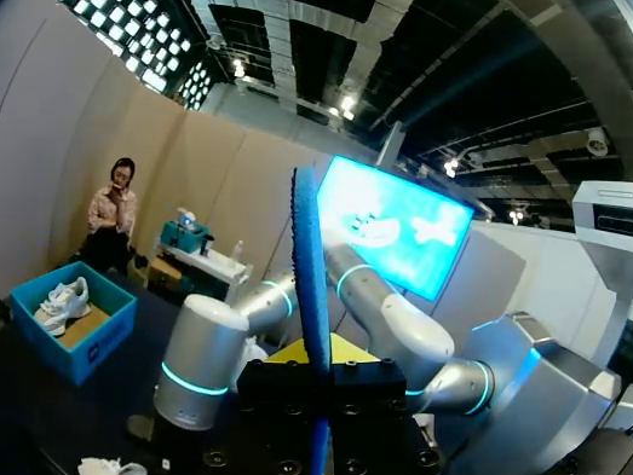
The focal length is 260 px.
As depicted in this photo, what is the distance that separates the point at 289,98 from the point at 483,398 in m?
8.191

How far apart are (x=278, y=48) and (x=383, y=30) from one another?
9.051 feet

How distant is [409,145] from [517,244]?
548.1cm

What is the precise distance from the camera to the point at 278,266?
232.3 centimetres

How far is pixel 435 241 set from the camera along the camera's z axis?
4.883 feet

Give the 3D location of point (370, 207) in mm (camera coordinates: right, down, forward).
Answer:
(360, -201, 1663)

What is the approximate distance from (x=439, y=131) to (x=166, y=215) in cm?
626.0

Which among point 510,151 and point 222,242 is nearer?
point 222,242

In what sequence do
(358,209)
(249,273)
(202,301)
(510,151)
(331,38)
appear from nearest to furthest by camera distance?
(202,301) < (358,209) < (249,273) < (331,38) < (510,151)

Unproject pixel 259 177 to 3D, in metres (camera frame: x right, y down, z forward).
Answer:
(-0.538, -0.569, 2.328)

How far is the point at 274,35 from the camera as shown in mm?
4273

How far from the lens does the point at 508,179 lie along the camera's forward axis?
565.4cm

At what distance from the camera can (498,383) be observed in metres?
0.348

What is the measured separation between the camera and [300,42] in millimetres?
4561

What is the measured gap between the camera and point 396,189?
5.227 ft

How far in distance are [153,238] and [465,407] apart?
2.965 meters

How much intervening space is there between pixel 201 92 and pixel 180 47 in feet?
6.468

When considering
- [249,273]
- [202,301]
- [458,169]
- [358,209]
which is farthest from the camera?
[458,169]

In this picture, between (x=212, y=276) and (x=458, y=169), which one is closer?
(x=212, y=276)

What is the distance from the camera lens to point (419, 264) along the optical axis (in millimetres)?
1527

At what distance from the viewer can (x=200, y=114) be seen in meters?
2.352

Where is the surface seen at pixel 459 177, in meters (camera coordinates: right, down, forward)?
(4.441, -1.894, 6.947)
